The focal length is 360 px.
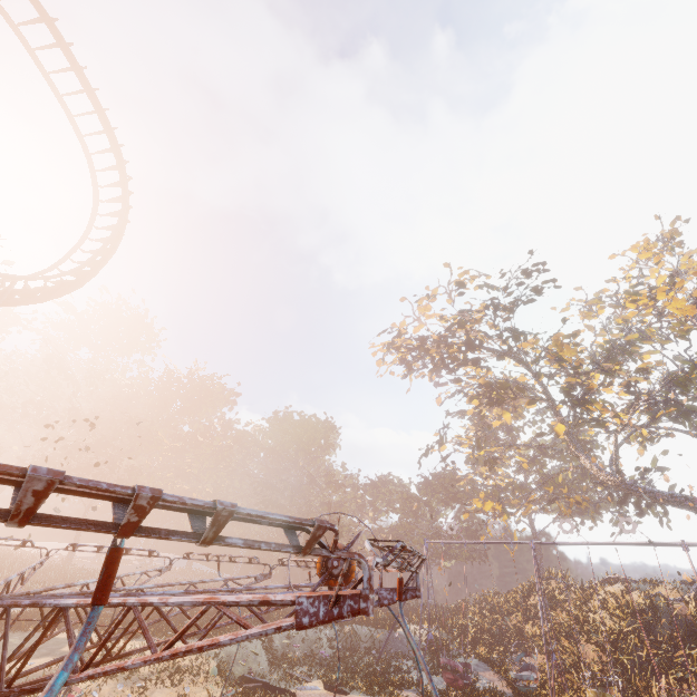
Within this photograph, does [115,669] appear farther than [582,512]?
No

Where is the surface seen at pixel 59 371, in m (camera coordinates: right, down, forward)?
(-39.30, 3.24, 48.98)

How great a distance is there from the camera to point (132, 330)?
202ft

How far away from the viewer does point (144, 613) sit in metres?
23.8

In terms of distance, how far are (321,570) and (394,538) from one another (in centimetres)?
5580

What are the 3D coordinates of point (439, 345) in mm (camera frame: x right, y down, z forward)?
(7899, -257, 30618)

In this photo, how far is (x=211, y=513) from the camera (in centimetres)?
159

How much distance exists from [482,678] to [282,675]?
1094 centimetres

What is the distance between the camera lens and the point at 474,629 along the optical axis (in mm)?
25618

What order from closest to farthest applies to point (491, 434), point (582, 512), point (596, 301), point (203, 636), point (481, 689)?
point (203, 636)
point (481, 689)
point (596, 301)
point (582, 512)
point (491, 434)

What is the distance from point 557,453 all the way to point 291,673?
43.2 meters

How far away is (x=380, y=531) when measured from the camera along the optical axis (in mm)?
58408

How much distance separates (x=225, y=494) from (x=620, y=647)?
239 feet

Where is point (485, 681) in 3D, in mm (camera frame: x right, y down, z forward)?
(7258, 17612, 18774)

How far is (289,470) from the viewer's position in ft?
206

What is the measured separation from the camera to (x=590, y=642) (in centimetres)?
1928

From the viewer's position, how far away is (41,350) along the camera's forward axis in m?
59.9

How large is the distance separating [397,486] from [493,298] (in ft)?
174

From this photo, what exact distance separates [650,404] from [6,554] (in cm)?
6704

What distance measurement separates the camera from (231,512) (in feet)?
4.66

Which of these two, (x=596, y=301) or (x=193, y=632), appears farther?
(x=596, y=301)

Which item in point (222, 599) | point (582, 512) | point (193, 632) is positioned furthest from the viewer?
point (582, 512)

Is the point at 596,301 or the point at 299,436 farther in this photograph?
the point at 299,436
